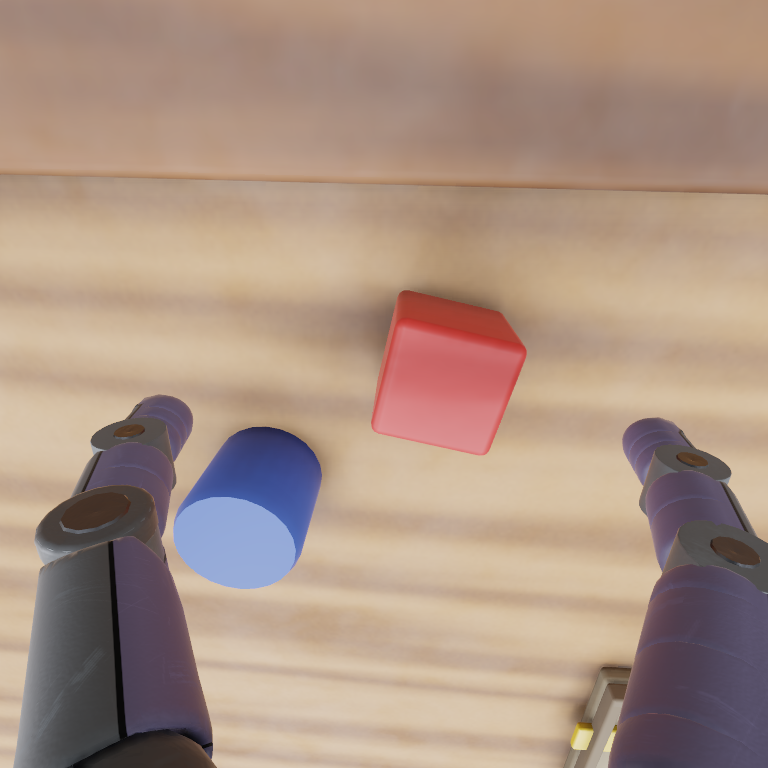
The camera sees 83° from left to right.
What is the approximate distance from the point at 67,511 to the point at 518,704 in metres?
0.37

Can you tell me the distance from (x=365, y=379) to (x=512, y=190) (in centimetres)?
10.7

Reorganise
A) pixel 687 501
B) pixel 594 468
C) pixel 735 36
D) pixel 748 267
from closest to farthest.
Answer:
pixel 687 501 → pixel 735 36 → pixel 748 267 → pixel 594 468

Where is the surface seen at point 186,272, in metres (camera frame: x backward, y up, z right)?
(-0.201, 0.051, -0.091)

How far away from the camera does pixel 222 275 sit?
0.658 feet

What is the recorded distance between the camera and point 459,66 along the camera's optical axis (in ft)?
0.49

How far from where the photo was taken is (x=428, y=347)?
0.516ft

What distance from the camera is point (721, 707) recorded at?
5.3cm

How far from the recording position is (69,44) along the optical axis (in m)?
0.15

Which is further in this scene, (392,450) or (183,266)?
(392,450)

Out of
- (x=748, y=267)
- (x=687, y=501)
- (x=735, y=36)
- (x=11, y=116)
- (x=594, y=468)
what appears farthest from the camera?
(x=594, y=468)

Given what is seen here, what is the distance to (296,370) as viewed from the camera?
8.62 inches

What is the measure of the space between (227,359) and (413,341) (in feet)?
0.36

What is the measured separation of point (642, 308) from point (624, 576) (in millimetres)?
171

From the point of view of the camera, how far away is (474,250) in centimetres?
19.0

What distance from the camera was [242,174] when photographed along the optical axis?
6.65 inches

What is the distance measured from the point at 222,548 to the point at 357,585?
11.6 centimetres

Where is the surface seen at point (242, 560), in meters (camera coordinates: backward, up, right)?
(-0.201, -0.082, -0.065)

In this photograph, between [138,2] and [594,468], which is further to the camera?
[594,468]

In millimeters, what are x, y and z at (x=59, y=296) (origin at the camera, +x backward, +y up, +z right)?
(-209, 42, -156)

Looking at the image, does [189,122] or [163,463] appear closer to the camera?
[163,463]

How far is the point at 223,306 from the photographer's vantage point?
207 millimetres

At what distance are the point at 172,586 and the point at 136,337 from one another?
0.18 meters
